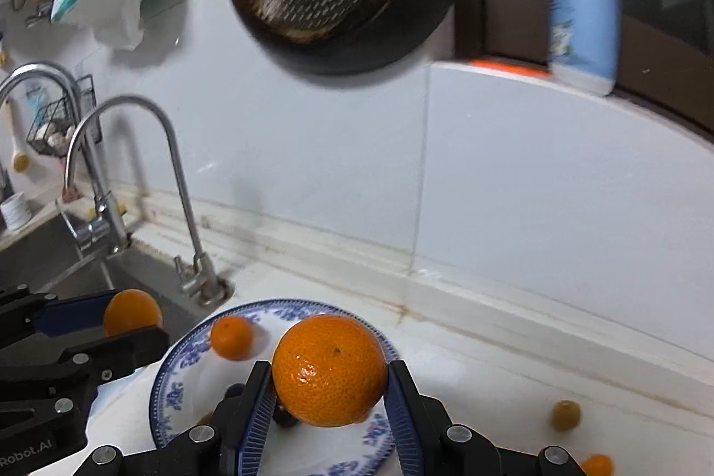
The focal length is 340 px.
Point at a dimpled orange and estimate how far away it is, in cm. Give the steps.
Location: (330, 371)
Opposite edges: (271, 370), (387, 370)
Span in pixels = 387 − 271 = 116 px
Physical span ≈ 3.7 cm
Depth = focal length × physical span / span in pixels = 340 × 3.7 / 116 = 10.8 cm
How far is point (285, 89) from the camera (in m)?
0.296
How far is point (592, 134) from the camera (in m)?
0.175
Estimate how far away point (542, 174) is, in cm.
21.5
